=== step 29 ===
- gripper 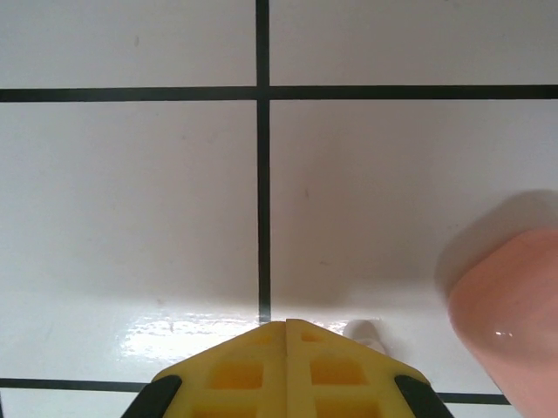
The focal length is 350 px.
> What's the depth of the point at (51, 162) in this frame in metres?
0.109
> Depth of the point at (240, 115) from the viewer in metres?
0.103
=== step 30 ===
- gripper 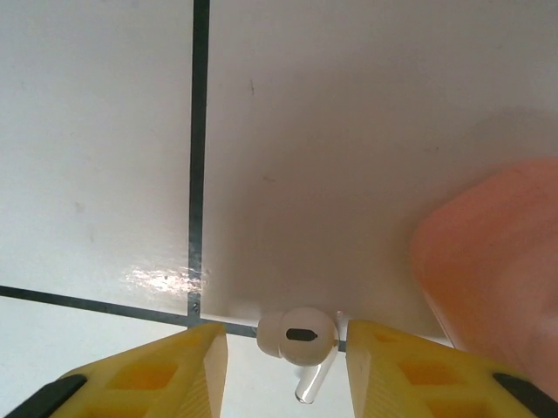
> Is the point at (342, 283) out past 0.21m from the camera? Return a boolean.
False
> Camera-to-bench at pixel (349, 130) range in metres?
0.084
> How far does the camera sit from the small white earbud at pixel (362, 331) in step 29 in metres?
0.114
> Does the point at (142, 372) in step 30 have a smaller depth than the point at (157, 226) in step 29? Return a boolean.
True
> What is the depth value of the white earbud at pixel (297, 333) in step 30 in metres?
0.093
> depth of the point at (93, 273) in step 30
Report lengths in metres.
0.106
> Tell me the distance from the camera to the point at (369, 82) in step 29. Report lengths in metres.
0.100
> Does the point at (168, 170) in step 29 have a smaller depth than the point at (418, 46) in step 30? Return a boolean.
False
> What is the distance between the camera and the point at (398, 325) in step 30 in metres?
0.098
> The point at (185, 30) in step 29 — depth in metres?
0.099
